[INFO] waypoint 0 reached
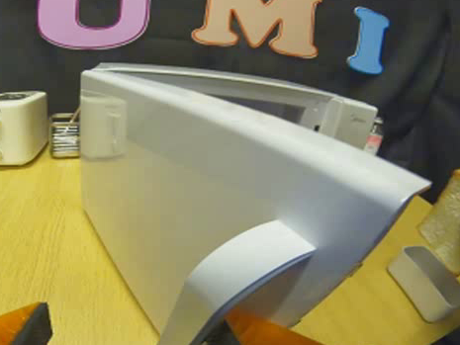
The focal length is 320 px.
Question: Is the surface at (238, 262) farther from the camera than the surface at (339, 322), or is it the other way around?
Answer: The surface at (339, 322).

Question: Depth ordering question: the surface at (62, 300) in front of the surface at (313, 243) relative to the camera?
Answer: No.

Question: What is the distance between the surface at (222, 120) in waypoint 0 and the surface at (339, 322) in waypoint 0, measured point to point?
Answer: 29.0 cm.

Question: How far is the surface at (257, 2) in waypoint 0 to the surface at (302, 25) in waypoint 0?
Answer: 13.3 cm.

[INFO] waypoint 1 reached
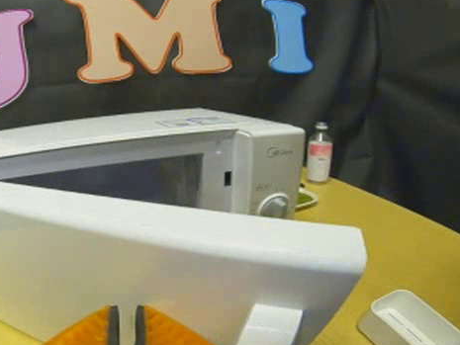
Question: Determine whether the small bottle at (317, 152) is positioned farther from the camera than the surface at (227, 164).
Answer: Yes.

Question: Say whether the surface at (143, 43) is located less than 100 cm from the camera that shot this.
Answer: Yes.

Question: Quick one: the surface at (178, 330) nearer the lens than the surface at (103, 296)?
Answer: Yes.

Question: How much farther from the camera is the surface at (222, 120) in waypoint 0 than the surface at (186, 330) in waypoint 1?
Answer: 2.7 cm.

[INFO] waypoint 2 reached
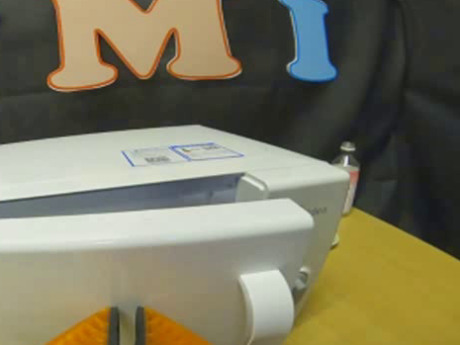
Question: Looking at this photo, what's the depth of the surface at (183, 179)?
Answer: 19.0 cm.

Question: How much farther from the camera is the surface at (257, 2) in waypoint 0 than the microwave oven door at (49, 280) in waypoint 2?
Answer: 57.5 cm.

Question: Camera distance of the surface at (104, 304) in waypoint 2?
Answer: 12.6 cm.

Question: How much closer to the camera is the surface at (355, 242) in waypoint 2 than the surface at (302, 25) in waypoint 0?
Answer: 18.2 cm.

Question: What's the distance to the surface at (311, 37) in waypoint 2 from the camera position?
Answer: 63.9 cm.

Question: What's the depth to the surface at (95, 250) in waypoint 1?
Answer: 13.4 cm.

